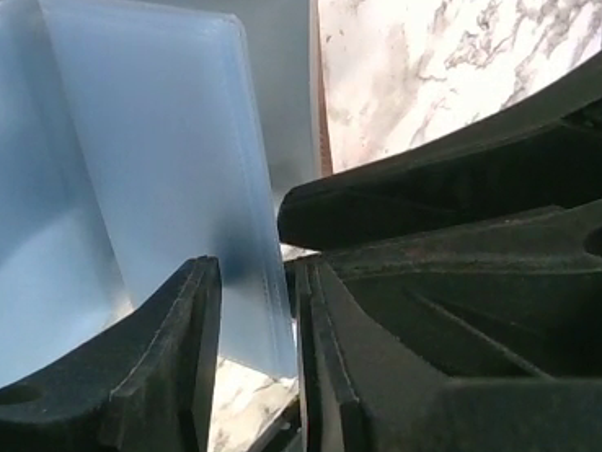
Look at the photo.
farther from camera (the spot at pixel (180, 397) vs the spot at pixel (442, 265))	The spot at pixel (442, 265).
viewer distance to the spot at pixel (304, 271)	14.7cm.
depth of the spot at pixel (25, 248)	16.1cm.
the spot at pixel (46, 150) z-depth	15.7cm.
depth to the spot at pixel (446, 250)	14.3cm.
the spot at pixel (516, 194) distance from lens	17.3cm.
